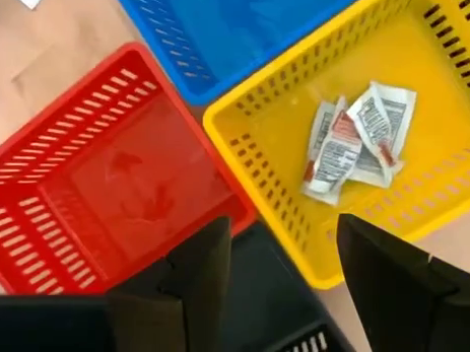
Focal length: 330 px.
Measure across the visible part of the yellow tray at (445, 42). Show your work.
Actual size ≈ 11.1 cm
Edge pixels: (335, 18), (454, 217)
Size in the image = √((454 − 335)² + (217 − 18)²) = 232 px
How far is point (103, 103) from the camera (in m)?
0.196
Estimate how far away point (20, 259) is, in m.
0.204
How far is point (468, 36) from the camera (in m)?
0.174
